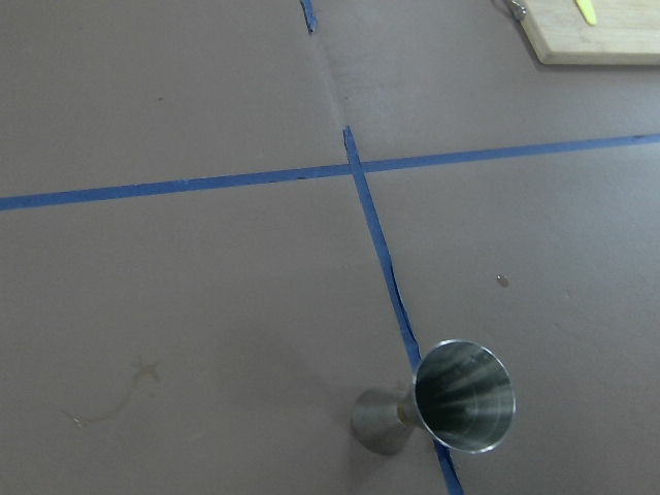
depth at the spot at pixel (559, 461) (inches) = 12.8
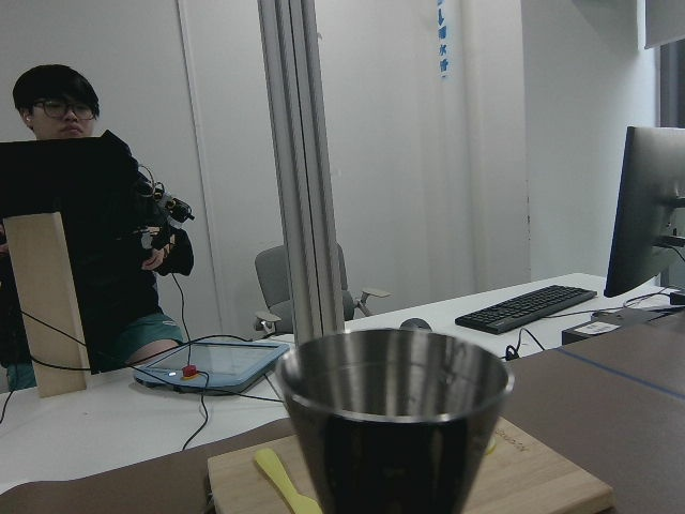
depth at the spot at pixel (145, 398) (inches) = 40.5
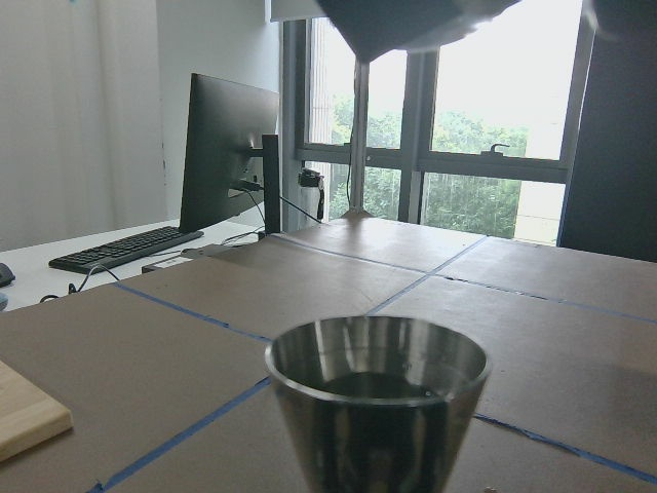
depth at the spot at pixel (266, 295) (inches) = 30.0
